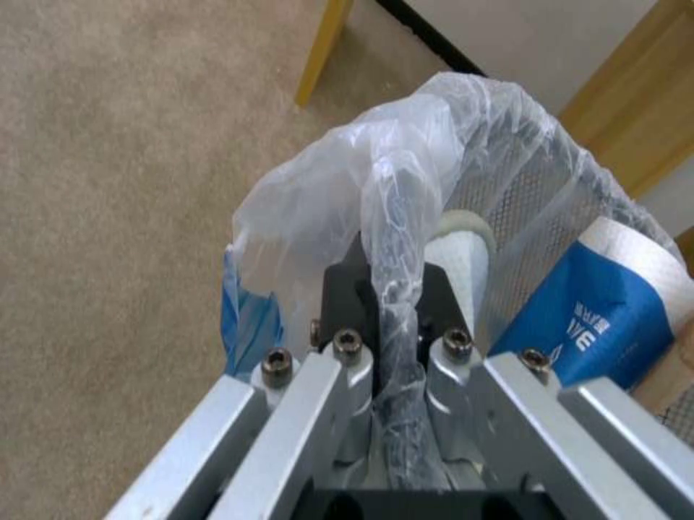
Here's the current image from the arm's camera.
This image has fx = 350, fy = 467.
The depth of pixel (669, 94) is 0.73 m.
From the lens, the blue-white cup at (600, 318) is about 0.17 m away.
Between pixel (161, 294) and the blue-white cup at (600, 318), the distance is 0.46 m.
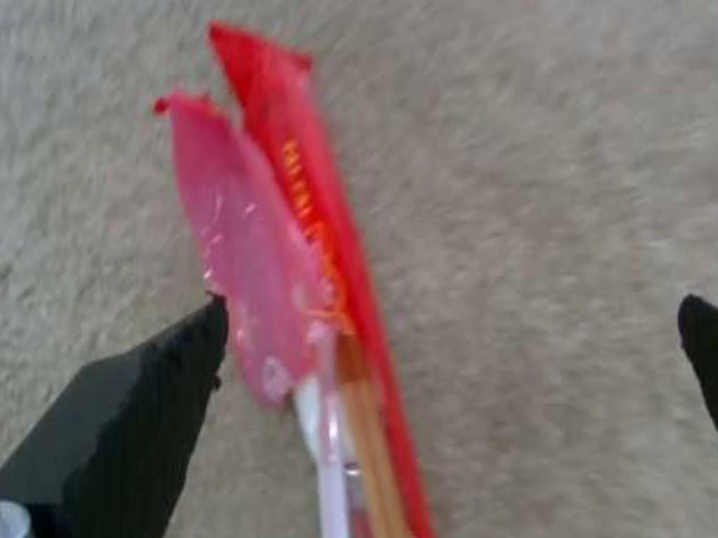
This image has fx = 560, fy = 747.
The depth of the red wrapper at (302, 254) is 0.19 m.
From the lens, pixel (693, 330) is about 0.11 m away.
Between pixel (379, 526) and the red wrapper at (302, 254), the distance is 0.07 m.
